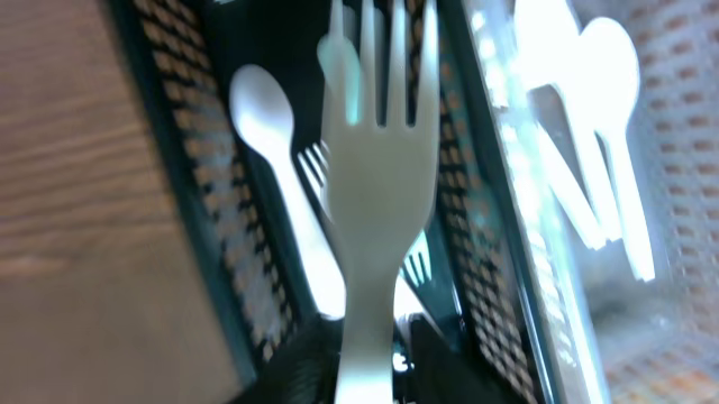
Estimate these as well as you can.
> Less than 10 centimeters from the camera: is that where pixel (107, 54) is?
(1) Yes
(2) No
(2) No
> Less than 10 centimeters from the camera: is that where pixel (462, 327) is?
(1) Yes
(2) No
(2) No
> Less than 9 centimeters from the camera: is that where the white spoon at (270, 124) is?
(1) Yes
(2) No
(2) No
